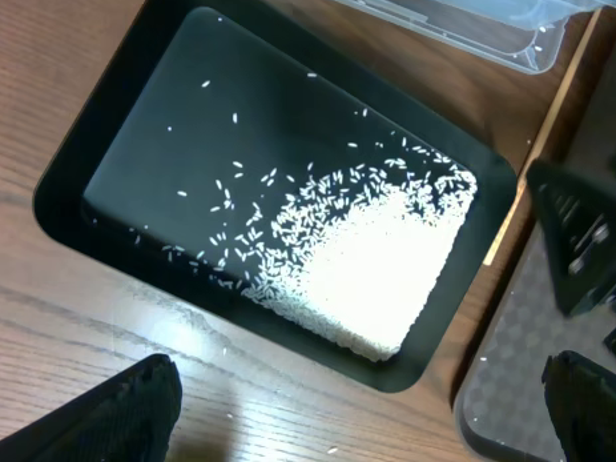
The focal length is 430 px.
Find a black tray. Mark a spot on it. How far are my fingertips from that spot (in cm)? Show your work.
Where the fingertips would meet: at (355, 376), depth: about 9.5 cm
Black tray: at (95, 213), depth: about 29.0 cm
Forward = object depth - fingertip depth = 29.0 - 9.5 = 19.5 cm
Right of the fingertips: about -17.8 cm
Down from the fingertips: about -4.0 cm
Distance = sqrt(forward^2 + right^2 + down^2) = sqrt(19.5^2 + (-17.8)^2 + (-4.0)^2) = 26.7 cm
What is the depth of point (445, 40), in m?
0.326
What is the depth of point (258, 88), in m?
0.307
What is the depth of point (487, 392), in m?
0.362
